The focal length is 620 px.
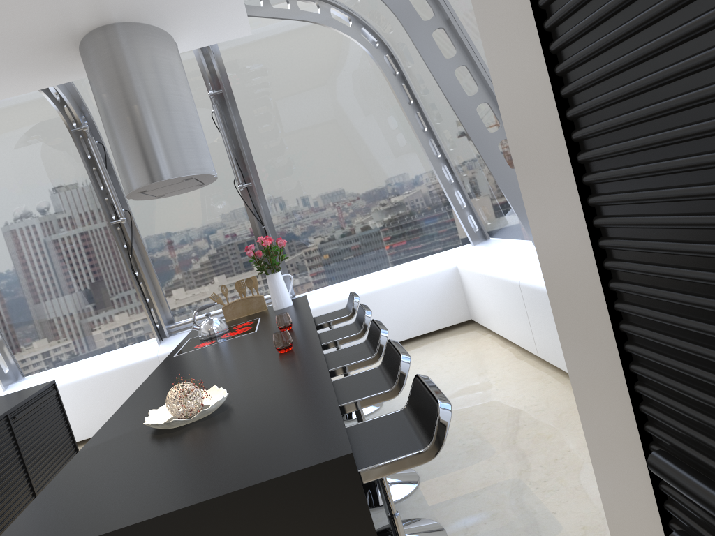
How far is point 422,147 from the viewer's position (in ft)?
19.9

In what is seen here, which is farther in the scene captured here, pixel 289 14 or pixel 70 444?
pixel 289 14

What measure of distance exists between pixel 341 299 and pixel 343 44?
7.94 feet

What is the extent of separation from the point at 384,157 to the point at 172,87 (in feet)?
9.03

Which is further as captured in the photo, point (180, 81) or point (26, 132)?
point (26, 132)

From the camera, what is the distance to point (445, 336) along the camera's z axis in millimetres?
6124

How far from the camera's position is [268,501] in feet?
5.18

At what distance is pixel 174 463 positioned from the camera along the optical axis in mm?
1913

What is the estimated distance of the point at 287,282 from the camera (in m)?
6.49

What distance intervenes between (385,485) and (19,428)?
2.99 m

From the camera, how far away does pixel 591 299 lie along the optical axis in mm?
969

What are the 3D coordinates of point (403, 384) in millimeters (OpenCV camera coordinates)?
(178, 456, 2416)

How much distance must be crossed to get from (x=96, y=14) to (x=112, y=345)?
3.82 metres

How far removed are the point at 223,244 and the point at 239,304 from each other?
4.35 feet

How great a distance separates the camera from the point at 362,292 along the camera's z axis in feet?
20.2

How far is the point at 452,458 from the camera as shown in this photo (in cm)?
339

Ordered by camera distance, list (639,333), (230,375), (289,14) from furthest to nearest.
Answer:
(289,14), (230,375), (639,333)

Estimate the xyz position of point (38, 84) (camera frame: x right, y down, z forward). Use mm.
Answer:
(-2232, -1285, 4326)

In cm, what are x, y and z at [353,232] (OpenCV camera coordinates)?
(-4, -38, 646)

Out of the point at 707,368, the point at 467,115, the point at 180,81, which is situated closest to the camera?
the point at 707,368

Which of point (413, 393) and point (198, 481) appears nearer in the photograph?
point (198, 481)

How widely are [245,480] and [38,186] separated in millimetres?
5088

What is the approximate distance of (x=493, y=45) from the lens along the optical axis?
3.47 ft
